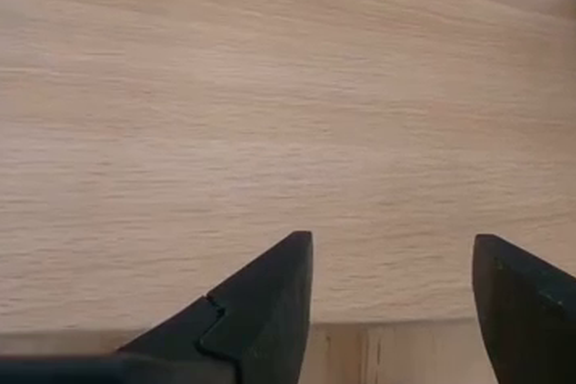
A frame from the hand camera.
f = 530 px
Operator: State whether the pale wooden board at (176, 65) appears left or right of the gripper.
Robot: Left
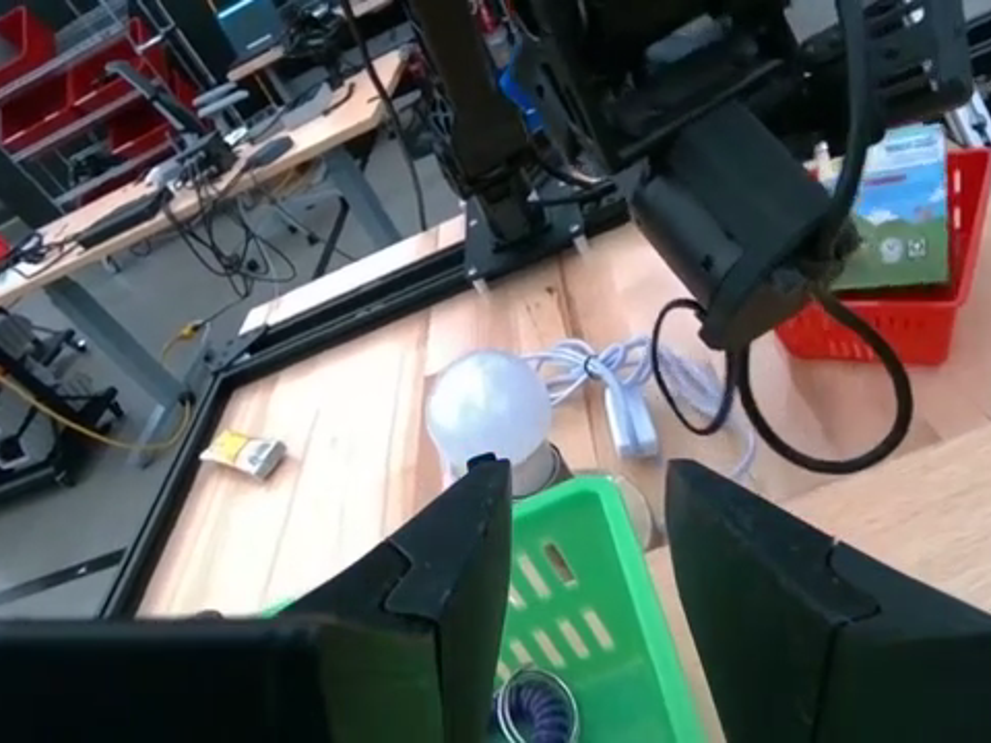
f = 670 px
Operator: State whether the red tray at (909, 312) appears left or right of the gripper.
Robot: Right
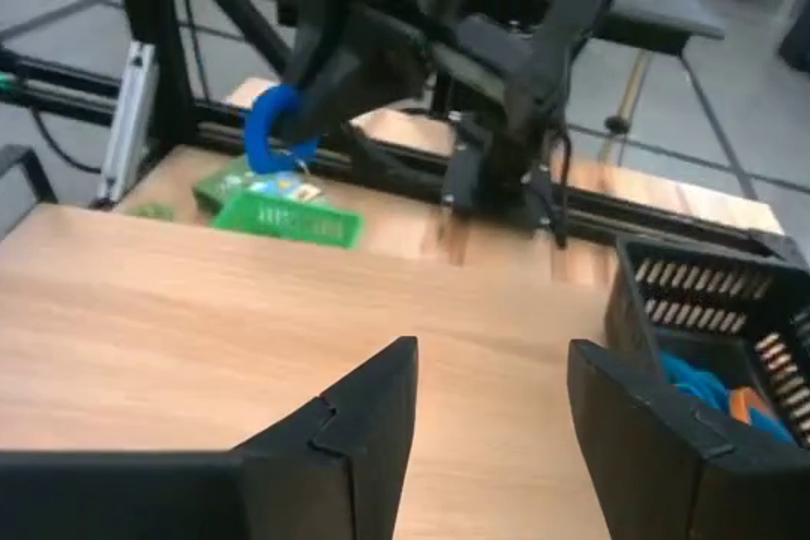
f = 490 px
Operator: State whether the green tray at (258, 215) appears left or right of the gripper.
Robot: Left
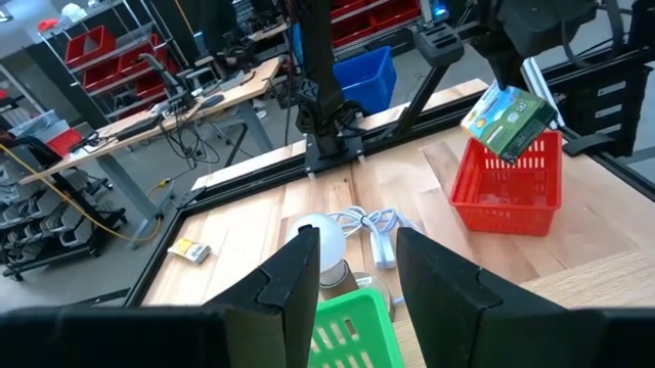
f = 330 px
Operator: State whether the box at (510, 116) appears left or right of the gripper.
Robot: Right
